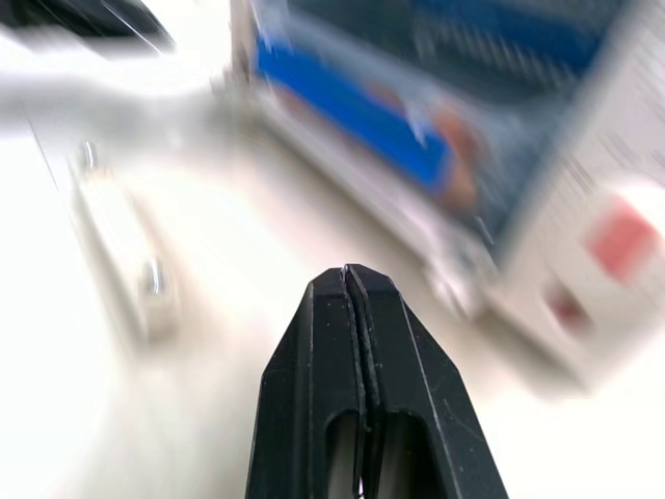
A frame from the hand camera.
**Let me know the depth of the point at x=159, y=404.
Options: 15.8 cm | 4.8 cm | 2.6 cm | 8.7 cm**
15.8 cm

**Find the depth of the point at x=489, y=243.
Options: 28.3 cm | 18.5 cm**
18.5 cm

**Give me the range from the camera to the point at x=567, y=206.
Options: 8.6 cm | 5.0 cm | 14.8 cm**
14.8 cm

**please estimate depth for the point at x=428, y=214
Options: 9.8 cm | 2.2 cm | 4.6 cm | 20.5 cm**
20.5 cm

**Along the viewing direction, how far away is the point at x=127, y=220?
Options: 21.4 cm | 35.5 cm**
21.4 cm

